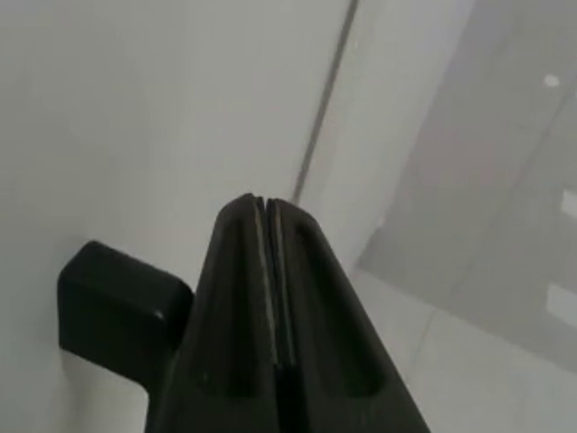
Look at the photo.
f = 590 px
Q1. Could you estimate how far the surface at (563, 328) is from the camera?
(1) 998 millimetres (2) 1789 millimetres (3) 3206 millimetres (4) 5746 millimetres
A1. 1

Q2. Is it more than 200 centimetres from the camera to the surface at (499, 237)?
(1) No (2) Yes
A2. 1

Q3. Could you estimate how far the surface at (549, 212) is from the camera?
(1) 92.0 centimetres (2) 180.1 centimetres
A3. 1

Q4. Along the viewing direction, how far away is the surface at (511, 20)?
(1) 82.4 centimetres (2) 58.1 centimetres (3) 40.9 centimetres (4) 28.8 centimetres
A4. 1

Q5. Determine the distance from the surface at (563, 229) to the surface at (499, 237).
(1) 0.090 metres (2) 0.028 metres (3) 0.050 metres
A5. 1

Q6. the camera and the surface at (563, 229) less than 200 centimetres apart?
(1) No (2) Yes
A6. 2

